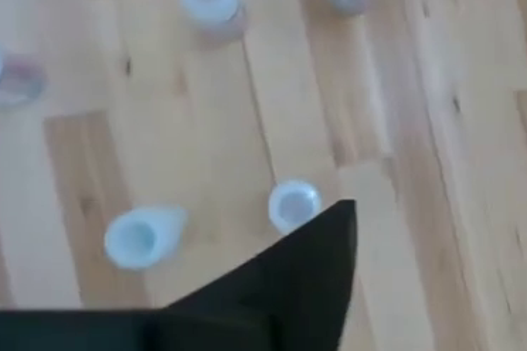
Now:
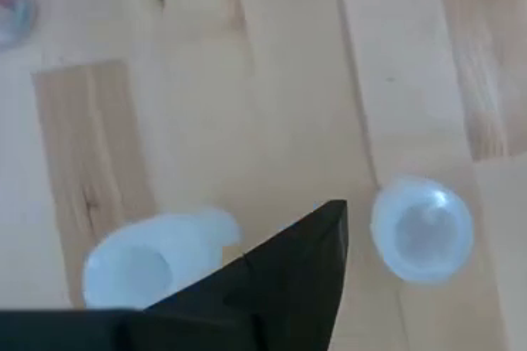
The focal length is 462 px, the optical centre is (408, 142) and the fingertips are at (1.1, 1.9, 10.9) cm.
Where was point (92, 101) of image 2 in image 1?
[85, 137]
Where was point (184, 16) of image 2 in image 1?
[144, 81]
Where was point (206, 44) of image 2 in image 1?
[159, 99]
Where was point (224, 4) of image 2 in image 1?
[170, 73]
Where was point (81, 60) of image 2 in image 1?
[75, 111]
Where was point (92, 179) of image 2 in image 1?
[85, 190]
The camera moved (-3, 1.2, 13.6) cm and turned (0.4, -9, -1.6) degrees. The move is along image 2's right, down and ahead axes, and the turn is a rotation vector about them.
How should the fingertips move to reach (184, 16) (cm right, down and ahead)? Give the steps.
In image 1: (144, 81)
Lens distortion: small
With the camera's turn undone = (144, 81) rotated by (-0.4, 9, 1.6) degrees = (235, 83)
Disparity in y = 83 − 16 = 67 px
Pixels from centre = 83 − 142 = -59 px
Depth = (focal length × move down − pixels from centre × move ahead) / disparity = (462 × 1.2 − (-59) × 13.6) / 67 = (554.4 − (-802.4)) / 67 = 1356.8 / 67 = 20.3 cm
Right of the camera ≈ -10.0 cm
Down from the camera ≈ -5.6 cm
From the fingertips = (right, down, depth) − fingertips = (-10.0, -5.6, 20.3) − (1.1, 1.9, 10.9) = (-11.1, -7.5, 9.4) cm
Between the fingers? no
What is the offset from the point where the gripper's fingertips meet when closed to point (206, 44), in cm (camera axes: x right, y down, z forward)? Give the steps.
In image 1: (159, 99)
Lens distortion: small
With the camera's turn undone = (159, 99) rotated by (-0.4, 9, 1.6) degrees = (247, 100)
Disparity in y = 100 − 44 = 56 px
Pixels from centre = 100 − 142 = -42 px
Depth = (focal length × move down − pixels from centre × move ahead) / disparity = (462 × 1.2 − (-42) × 13.6) / 56 = (554.4 − (-571.2)) / 56 = 1125.6 / 56 = 20.1 cm
Right of the camera ≈ -8.9 cm
Down from the camera ≈ -4.3 cm
From the fingertips = (right, down, depth) − fingertips = (-8.9, -4.3, 20.1) − (1.1, 1.9, 10.9) = (-10.0, -6.2, 9.2) cm
Between the fingers? no
